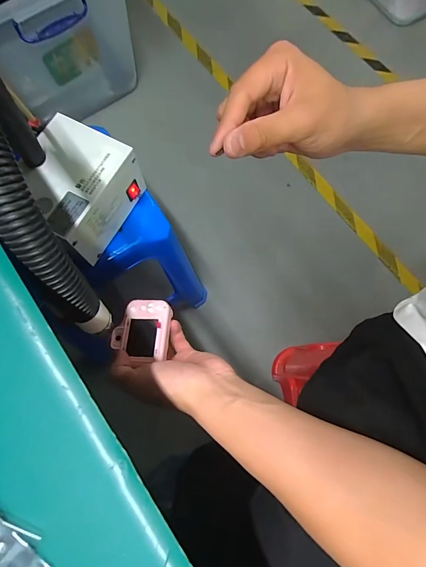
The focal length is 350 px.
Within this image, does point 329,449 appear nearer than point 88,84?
Yes

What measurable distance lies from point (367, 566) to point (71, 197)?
0.469m

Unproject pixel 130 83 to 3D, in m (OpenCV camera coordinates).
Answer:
(-0.266, -0.647, 1.130)

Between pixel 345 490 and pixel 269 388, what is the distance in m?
0.714

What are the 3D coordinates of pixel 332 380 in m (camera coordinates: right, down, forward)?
(0.111, 0.090, 0.325)

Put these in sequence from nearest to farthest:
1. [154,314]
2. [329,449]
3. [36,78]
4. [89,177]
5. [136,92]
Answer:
1. [329,449]
2. [154,314]
3. [89,177]
4. [36,78]
5. [136,92]

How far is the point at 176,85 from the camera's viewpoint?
45.92 inches

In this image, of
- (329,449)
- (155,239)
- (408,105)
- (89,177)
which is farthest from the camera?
(155,239)

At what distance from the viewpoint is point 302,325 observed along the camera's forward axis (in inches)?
39.73

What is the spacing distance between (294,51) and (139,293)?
77.7 cm

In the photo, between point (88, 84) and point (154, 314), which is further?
point (88, 84)

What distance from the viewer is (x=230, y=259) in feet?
3.593

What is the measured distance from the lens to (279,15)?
1.339 metres

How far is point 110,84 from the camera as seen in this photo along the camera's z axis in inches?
44.25

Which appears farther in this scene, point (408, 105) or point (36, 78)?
point (36, 78)

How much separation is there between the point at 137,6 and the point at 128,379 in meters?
1.454

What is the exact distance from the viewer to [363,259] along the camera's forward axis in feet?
3.538

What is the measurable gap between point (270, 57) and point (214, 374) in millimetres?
259

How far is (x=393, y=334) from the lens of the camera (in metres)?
0.349

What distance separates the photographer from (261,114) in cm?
28.1

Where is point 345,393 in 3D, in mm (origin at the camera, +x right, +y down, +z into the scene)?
(117, 98, 311)

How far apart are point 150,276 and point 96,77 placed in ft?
2.194

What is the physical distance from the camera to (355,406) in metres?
0.299
